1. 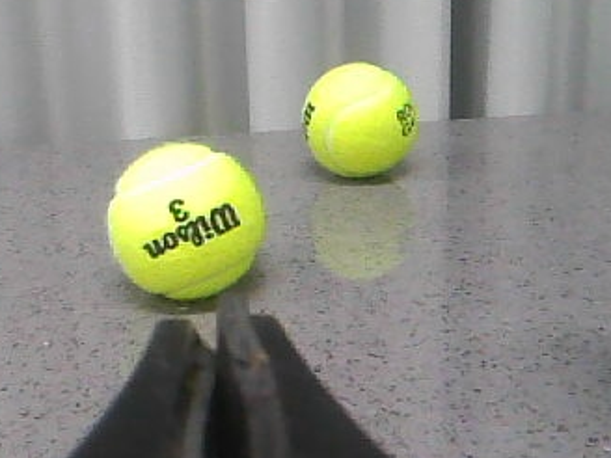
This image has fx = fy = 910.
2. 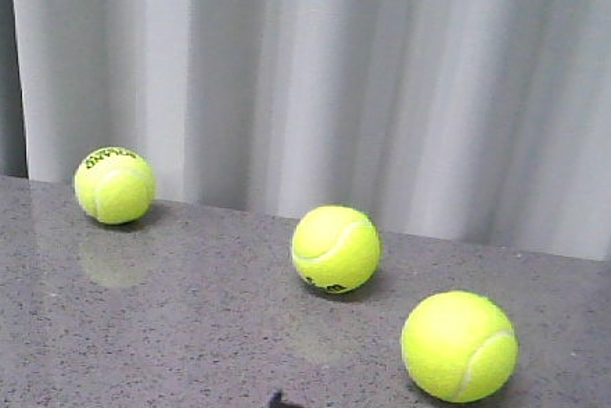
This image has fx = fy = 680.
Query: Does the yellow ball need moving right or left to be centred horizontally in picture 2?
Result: left
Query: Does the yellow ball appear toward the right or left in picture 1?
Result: left
